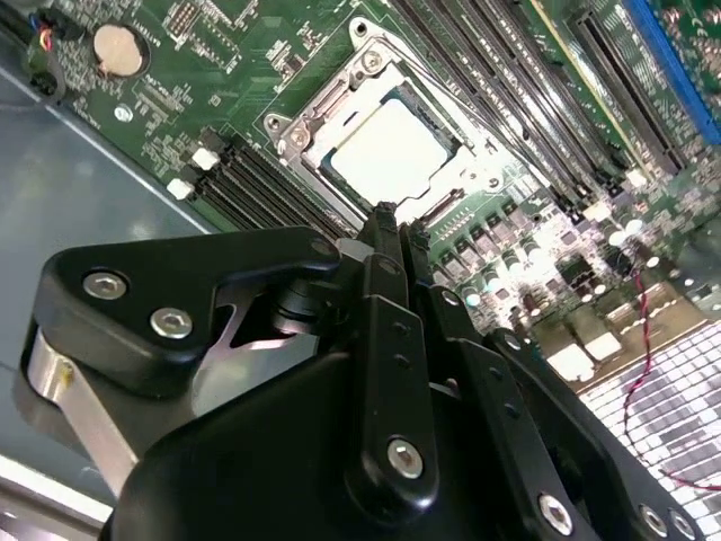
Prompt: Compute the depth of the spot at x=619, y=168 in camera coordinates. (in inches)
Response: Depth: 8.0 in.

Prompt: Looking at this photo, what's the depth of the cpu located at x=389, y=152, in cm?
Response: About 20.4 cm.

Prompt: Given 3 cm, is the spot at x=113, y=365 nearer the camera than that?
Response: Nope

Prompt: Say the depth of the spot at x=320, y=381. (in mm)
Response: Roughly 78 mm.

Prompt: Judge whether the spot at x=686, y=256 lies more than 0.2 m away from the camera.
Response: Yep

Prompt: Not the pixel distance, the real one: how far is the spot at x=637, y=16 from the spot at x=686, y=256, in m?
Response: They're about 0.128 m apart.

